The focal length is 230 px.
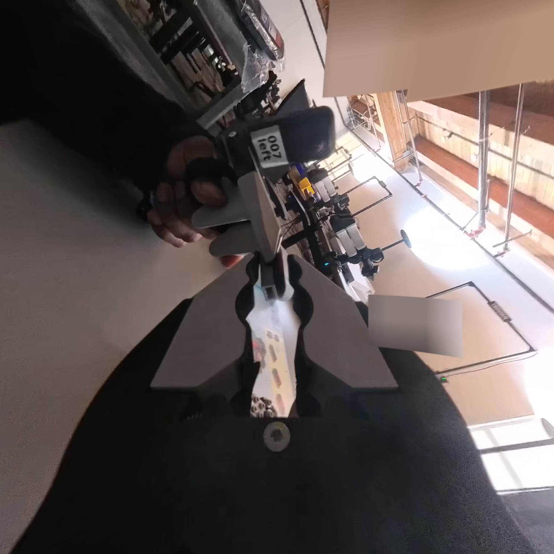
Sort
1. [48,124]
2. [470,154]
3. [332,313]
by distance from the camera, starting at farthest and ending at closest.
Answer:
1. [470,154]
2. [48,124]
3. [332,313]

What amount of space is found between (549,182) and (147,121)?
15.393 feet

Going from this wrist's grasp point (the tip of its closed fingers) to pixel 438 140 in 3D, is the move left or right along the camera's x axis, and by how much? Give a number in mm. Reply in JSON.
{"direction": "right", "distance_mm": 3396}

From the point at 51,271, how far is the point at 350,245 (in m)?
1.36

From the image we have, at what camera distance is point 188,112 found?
1896 mm

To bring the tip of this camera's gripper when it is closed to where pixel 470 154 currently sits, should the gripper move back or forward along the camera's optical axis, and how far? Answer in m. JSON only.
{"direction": "forward", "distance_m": 3.972}

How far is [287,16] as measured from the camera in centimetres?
456.6

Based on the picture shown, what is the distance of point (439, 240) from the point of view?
4301 mm

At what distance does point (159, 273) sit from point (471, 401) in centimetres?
410.7

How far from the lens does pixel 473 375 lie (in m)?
3.09

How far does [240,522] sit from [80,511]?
0.091 feet

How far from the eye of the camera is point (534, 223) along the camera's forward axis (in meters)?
3.17

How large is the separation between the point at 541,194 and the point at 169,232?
193.05 inches

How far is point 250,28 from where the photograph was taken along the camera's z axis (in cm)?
116.6

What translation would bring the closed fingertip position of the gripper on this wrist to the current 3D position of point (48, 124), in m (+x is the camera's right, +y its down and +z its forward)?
(-0.188, -0.111, 0.039)

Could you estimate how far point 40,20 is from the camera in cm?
17.5

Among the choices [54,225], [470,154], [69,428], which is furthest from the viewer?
[470,154]

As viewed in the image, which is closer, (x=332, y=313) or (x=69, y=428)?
(x=332, y=313)

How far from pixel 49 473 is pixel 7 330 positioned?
0.07 meters

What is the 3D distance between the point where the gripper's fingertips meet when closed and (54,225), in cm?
15.4

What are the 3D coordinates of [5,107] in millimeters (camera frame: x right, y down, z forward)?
(-202, -126, 173)

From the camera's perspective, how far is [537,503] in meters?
2.14

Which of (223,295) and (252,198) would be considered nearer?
(223,295)

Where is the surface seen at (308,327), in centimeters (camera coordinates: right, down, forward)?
(1.1, 1.8, 8.3)

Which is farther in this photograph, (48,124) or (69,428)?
(48,124)

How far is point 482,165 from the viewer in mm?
3113

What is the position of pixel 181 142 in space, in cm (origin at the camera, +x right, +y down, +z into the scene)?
(-8.3, -11.7, 20.2)
